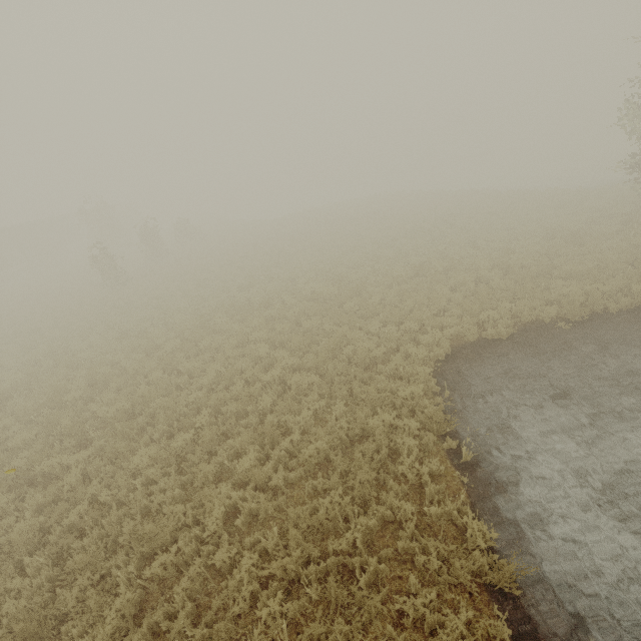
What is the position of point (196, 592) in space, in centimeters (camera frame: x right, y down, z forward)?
(-199, 438, 516)

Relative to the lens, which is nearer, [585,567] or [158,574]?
[585,567]

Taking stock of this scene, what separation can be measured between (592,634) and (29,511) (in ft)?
33.6

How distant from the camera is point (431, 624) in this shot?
426cm

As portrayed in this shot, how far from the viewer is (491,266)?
14125 mm

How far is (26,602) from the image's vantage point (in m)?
5.33

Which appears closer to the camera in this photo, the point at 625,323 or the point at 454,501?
the point at 454,501

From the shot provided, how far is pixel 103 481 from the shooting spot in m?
7.24

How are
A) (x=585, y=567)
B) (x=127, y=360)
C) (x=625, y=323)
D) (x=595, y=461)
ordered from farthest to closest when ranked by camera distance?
(x=127, y=360), (x=625, y=323), (x=595, y=461), (x=585, y=567)

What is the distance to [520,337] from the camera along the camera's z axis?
9797 mm

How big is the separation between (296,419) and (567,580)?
548cm

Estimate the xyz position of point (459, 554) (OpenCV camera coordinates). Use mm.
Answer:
(2061, 3475, 4762)

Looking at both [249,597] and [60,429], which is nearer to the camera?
[249,597]

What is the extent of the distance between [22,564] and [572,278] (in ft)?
56.9

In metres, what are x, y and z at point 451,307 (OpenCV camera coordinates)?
(4.79, -0.46, 11.75)

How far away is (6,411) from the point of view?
1104 cm

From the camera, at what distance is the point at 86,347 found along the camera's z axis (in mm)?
14398

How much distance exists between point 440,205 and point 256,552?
28193 mm

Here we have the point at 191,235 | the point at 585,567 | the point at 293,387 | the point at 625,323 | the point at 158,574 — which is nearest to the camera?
the point at 585,567

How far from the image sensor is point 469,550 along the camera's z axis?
504 centimetres

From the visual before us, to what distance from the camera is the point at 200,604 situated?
507 cm

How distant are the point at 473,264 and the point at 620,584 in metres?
12.3
